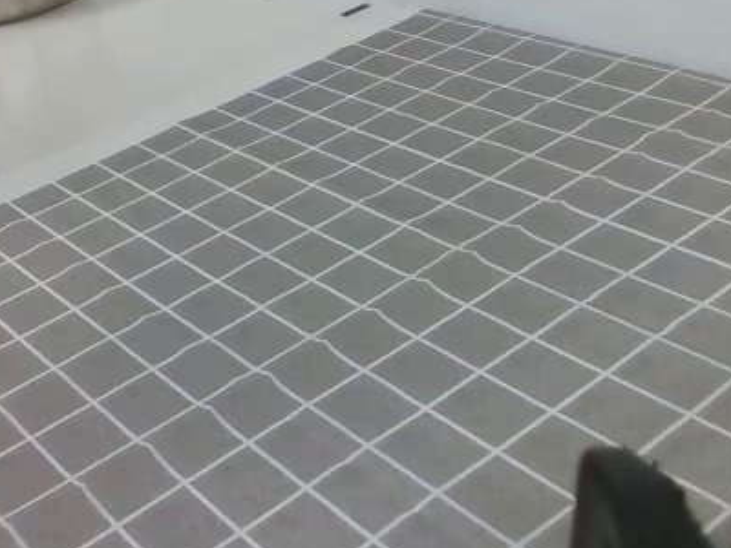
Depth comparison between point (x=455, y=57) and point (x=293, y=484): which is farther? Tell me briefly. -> point (x=455, y=57)
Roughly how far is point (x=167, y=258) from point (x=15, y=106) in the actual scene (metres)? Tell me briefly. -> It comes to 0.37 meters.
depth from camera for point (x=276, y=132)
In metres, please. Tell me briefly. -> Roughly 0.85 meters.
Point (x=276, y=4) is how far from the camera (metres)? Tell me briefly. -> It's 1.14 meters away.
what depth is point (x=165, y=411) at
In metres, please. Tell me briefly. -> Around 0.57 meters.
